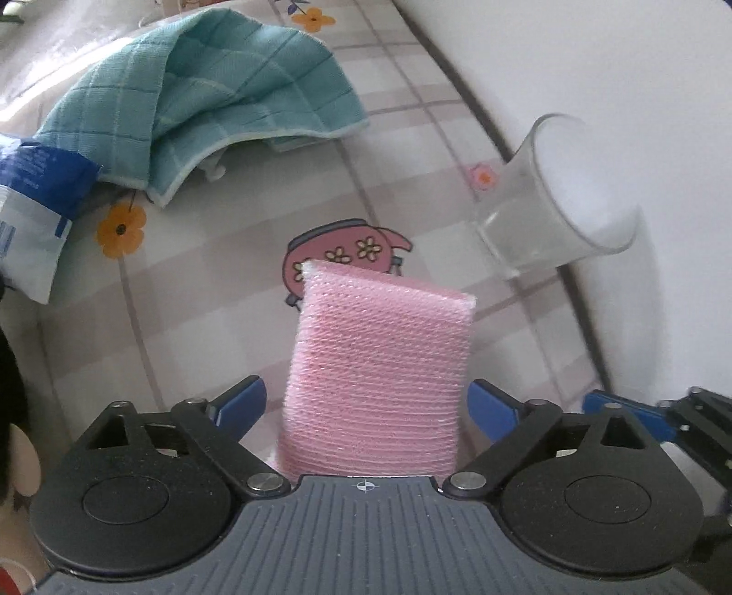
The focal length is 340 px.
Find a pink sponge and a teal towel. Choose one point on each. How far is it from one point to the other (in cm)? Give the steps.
Pink sponge: pixel (374, 387), depth: about 12.4 cm
Teal towel: pixel (214, 79), depth: about 14.4 cm
Gap across the image: about 17.5 cm
Depth gap = 14.4 - 12.4 = 2.0 cm
Total distance = sqrt(gap across the image^2 + depth gap^2) = sqrt(17.5^2 + 2.0^2) = 17.6 cm
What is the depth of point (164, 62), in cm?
12.1
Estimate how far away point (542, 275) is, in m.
0.20
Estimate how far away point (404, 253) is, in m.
0.18
